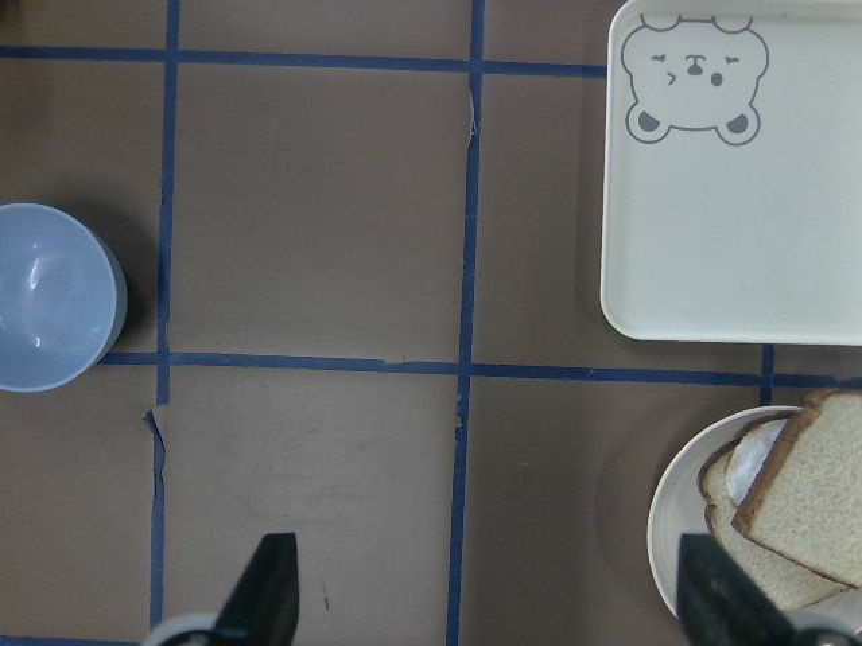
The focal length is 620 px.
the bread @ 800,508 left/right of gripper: right
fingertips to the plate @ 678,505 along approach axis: 32.4 cm
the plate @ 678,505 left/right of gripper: right
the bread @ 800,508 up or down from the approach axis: down
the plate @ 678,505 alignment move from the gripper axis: 18.1 cm right / 12.1 cm down
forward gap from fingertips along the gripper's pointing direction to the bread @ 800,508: 28.5 cm
